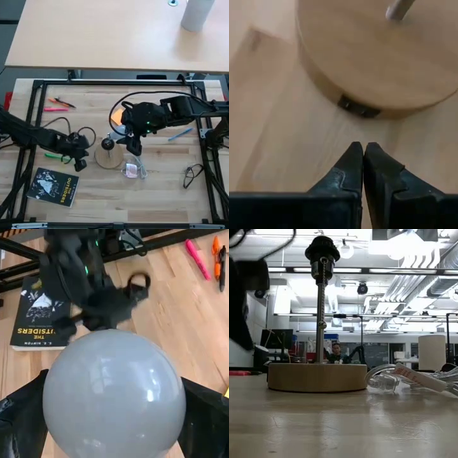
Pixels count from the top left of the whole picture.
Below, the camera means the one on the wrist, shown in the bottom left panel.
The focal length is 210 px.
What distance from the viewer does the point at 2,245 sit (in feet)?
1.495

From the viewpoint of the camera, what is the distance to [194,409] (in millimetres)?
80

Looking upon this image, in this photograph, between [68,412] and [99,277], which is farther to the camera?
[99,277]

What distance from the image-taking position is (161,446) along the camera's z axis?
80 mm

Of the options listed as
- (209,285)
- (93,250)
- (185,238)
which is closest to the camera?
(93,250)

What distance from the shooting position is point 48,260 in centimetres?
23.9

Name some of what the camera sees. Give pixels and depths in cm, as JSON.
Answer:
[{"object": "lightbulb", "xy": [114, 390], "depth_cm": 7.7}]

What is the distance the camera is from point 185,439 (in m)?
0.085

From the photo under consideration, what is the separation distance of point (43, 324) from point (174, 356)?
0.314 meters

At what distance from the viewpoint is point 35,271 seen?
584 mm

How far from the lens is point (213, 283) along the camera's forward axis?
0.518 metres

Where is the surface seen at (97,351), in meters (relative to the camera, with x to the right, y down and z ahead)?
(-0.007, 0.003, 0.082)

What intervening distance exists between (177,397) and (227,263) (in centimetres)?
56.1

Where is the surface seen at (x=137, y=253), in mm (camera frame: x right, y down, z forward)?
(62, -246, 575)

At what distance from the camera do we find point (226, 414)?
2.59 inches

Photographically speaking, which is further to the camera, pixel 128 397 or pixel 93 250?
pixel 93 250

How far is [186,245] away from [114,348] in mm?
584
